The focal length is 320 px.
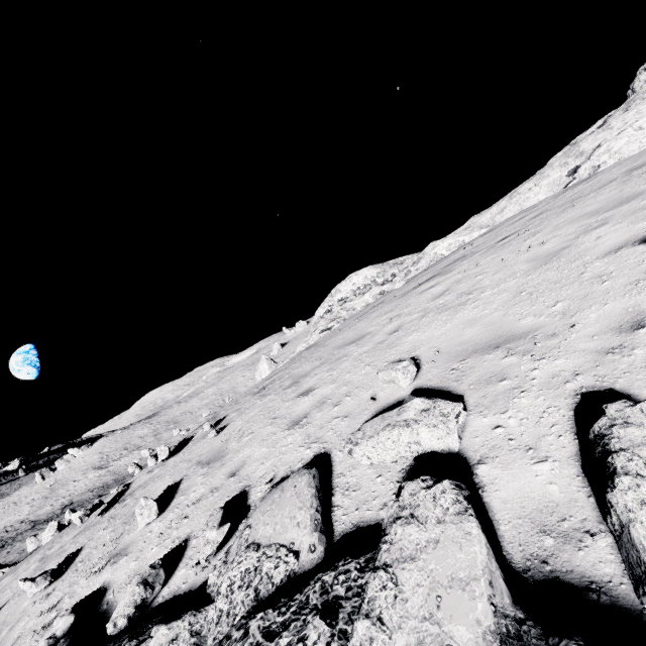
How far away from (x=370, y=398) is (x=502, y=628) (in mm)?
3409

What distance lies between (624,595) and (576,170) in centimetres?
1251

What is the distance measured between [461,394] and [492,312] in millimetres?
1973

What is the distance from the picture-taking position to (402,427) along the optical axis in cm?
332

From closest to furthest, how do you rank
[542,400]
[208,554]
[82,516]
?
[542,400], [208,554], [82,516]

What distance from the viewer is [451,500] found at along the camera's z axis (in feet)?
7.58

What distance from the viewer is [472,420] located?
340 centimetres

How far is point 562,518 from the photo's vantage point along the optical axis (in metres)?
2.20

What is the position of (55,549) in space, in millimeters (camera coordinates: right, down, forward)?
(-6741, 5700, 8125)

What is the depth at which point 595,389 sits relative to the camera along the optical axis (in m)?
2.87

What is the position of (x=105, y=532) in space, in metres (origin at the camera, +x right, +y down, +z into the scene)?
(-4.51, 4.34, 6.69)

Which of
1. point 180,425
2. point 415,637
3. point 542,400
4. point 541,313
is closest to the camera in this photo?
point 415,637

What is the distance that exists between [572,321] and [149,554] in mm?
6696

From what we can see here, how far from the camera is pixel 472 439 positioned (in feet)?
10.4

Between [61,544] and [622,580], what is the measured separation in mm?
11281

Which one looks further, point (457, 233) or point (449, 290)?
point (457, 233)

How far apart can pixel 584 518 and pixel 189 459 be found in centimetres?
761

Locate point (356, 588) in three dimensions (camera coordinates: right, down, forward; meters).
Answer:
(0.24, 1.87, 2.27)

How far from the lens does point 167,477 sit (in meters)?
7.44

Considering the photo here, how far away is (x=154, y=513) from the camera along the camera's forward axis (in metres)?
5.76

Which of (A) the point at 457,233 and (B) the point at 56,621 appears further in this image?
(A) the point at 457,233

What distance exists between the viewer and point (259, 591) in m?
2.74

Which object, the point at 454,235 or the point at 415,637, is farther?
the point at 454,235
